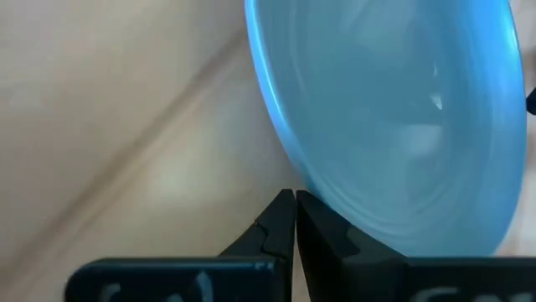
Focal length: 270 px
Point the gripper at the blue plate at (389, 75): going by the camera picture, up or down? Up.
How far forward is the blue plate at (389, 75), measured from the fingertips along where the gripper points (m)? ~0.093 m.
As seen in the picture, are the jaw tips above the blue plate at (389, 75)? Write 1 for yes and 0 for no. 0.
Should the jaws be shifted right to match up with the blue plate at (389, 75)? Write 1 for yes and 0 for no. 1
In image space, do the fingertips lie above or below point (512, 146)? Below.
